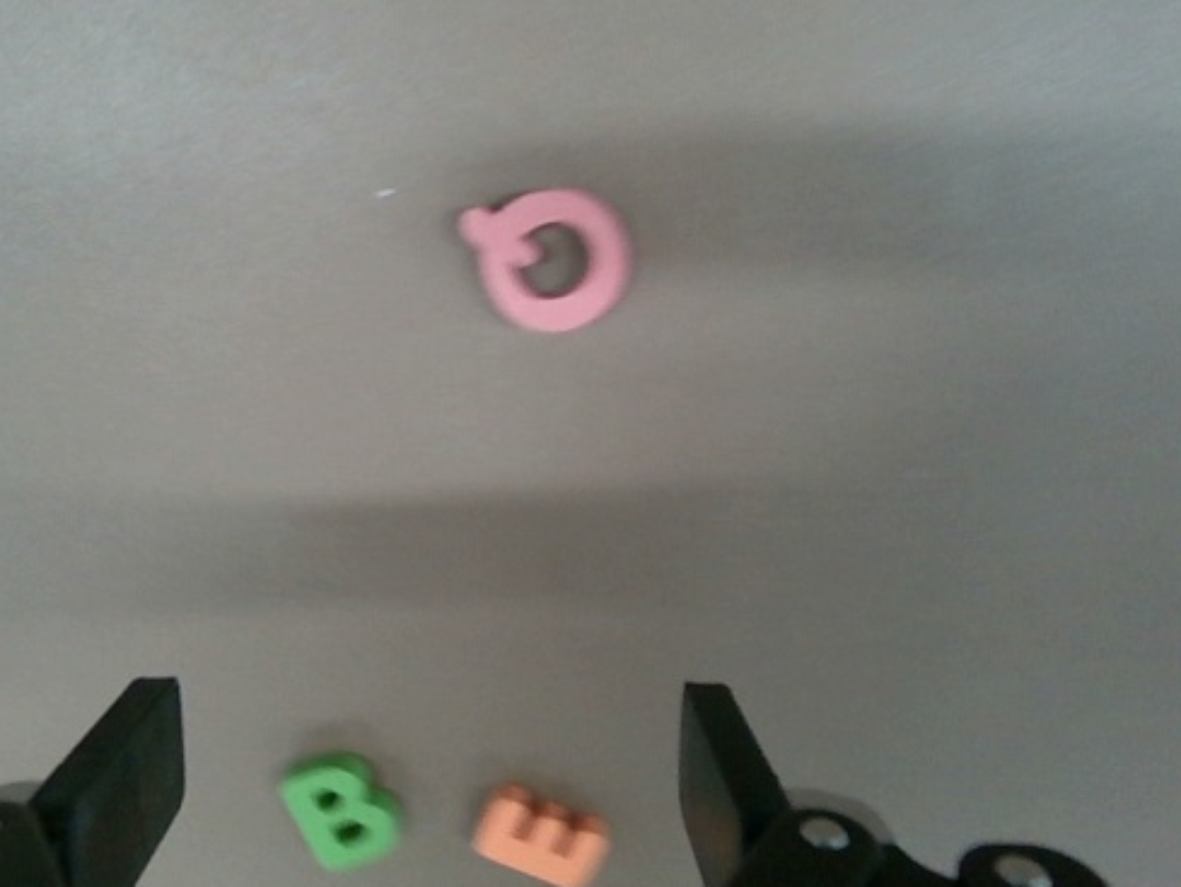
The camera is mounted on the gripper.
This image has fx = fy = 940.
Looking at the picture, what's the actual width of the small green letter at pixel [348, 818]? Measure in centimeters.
2.5 centimeters wide.
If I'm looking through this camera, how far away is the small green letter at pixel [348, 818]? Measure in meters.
Estimated at 0.258 meters.
